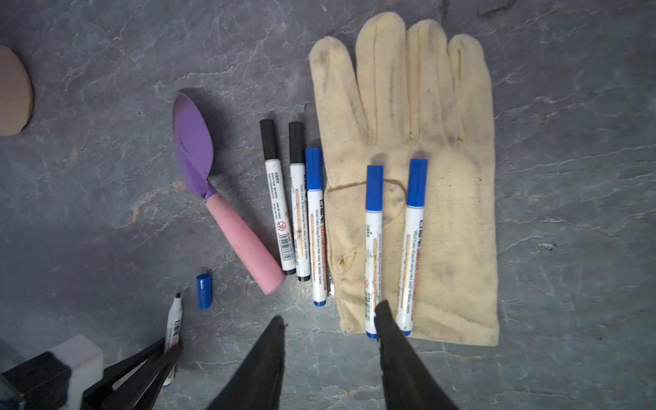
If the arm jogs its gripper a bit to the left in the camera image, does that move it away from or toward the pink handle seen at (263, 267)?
toward
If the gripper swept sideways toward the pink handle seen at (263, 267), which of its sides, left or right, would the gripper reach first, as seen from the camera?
right
